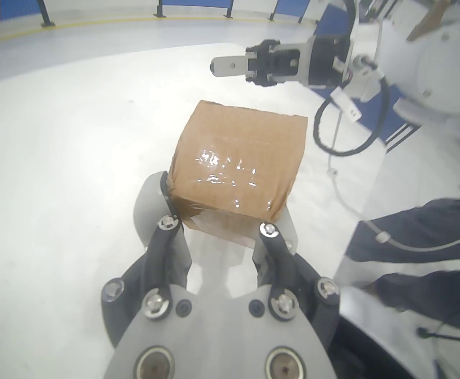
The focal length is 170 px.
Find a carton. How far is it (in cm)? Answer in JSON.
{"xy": [239, 158], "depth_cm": 10.5}
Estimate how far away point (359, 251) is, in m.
0.723
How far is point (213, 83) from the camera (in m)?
0.400
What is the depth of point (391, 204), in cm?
132.8
